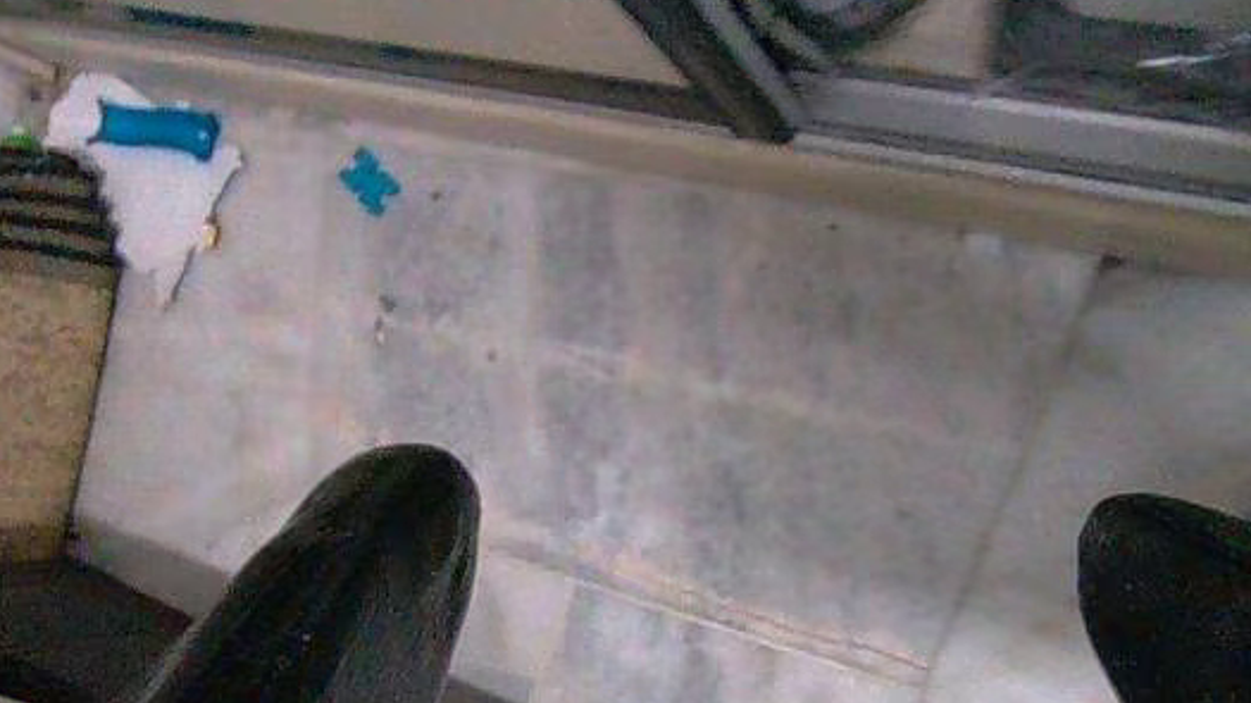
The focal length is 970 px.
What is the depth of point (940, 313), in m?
0.67
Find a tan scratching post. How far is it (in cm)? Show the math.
Pixel: (27, 389)
Edge pixels: (36, 141), (36, 558)
Size in pixels = 558 - 141 = 417 px
Real size ~ 39.1 cm
Depth = focal length * real size / size in pixels = 970 * 39.1 / 417 = 91.0 cm
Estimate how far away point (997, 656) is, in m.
0.64
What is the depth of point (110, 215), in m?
0.90
